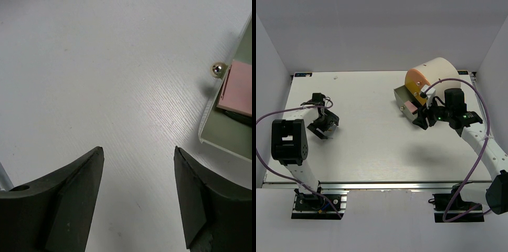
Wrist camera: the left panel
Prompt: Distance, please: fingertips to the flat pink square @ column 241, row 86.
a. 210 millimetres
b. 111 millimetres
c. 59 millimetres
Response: a.

